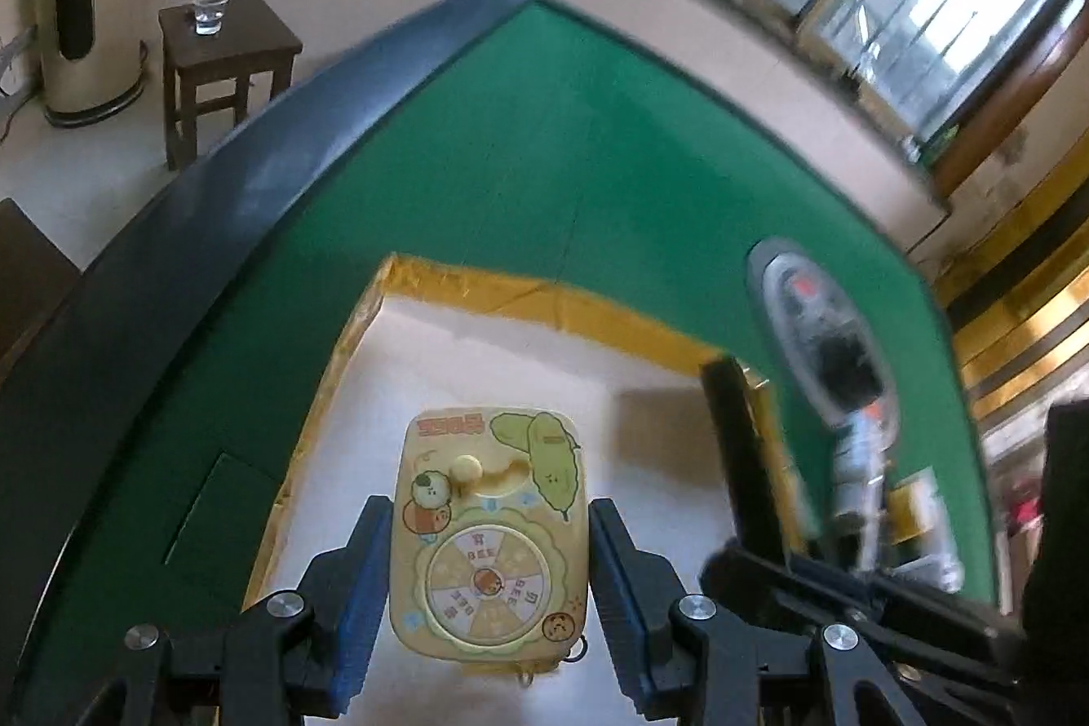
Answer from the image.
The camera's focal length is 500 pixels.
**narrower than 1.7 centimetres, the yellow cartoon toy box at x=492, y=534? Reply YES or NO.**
NO.

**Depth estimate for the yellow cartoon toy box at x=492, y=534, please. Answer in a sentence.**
Relative to the camera, the yellow cartoon toy box at x=492, y=534 sits at a depth of 100 millimetres.

